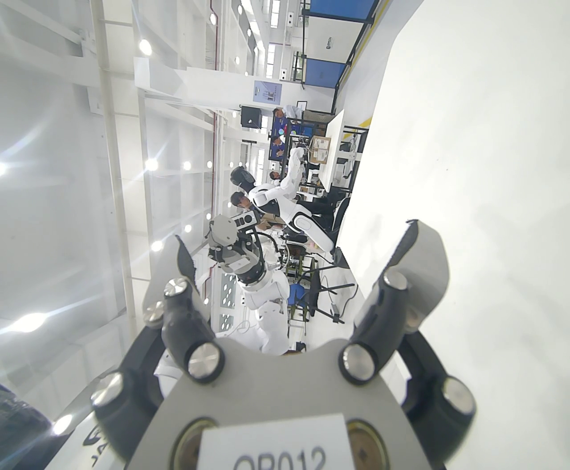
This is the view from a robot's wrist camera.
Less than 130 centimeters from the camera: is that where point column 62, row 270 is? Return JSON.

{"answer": false}

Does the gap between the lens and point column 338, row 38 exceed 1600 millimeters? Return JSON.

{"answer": true}

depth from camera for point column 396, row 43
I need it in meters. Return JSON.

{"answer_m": 0.482}

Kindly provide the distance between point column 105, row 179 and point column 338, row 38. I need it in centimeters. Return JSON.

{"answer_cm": 424.9}

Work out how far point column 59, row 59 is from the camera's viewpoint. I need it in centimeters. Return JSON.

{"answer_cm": 211.8}

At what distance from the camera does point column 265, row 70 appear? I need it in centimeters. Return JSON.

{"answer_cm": 514.7}

